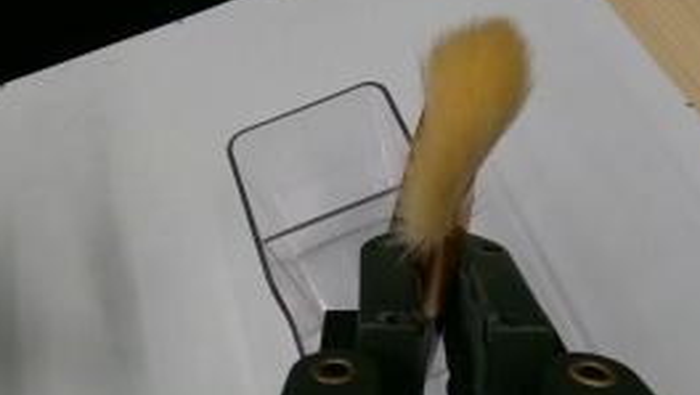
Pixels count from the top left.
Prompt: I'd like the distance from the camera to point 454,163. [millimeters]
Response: 82 mm

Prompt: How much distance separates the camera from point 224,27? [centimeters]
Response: 38.9 cm

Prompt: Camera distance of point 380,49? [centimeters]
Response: 35.9 cm

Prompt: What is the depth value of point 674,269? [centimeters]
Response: 26.3 cm

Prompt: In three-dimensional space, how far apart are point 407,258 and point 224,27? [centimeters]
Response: 33.2 cm

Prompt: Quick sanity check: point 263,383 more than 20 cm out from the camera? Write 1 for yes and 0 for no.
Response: 1

